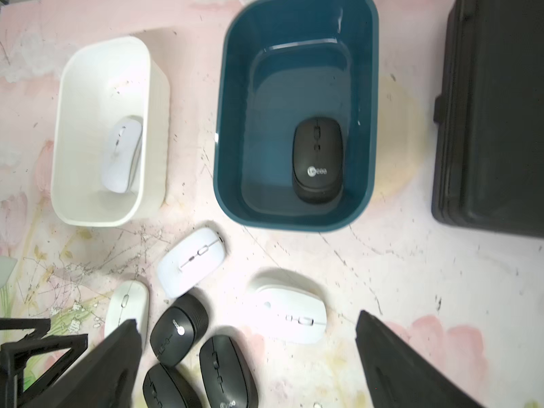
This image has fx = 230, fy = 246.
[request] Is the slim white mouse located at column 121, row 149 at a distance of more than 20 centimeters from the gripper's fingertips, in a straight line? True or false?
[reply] true
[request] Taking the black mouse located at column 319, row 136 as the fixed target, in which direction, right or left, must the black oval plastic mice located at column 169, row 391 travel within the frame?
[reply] right
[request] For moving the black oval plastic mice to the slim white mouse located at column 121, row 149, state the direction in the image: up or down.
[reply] up
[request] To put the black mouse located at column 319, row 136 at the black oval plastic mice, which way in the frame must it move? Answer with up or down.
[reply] down
